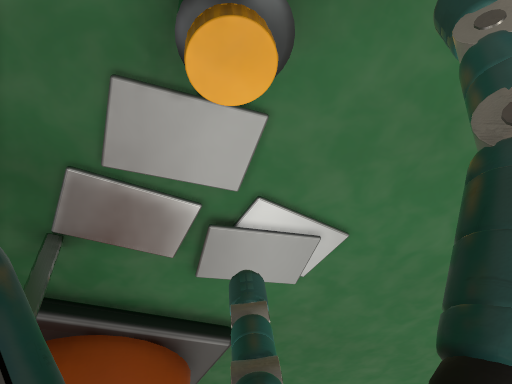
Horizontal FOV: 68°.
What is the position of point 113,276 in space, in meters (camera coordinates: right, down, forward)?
(-0.170, 0.101, 0.449)

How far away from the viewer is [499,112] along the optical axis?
71mm

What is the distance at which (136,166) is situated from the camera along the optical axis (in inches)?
13.37

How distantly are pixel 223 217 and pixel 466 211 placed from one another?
1.136ft

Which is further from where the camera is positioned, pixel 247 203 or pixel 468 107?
pixel 247 203

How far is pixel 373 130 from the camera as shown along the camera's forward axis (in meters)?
0.349

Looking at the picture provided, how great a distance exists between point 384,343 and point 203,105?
0.546 metres

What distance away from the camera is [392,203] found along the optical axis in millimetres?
418

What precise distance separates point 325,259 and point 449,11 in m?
0.396

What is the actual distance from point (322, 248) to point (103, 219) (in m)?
0.246

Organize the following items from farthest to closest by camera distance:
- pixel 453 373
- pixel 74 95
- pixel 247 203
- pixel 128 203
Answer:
pixel 247 203, pixel 128 203, pixel 74 95, pixel 453 373

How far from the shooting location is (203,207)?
1.281 ft

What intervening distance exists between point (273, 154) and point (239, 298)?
203 millimetres

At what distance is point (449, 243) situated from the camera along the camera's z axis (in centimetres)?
47.9

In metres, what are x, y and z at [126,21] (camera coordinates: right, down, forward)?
(-0.091, -0.120, 0.264)

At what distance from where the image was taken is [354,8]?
0.903 feet

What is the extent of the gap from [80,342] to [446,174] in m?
0.471

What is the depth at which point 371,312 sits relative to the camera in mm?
573

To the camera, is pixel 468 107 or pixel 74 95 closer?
pixel 468 107

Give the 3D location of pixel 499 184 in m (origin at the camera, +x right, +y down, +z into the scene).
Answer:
(0.040, -0.001, 0.062)

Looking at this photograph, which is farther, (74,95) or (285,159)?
(285,159)

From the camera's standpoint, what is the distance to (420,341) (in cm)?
66.0

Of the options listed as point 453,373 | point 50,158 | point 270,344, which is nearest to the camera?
point 453,373
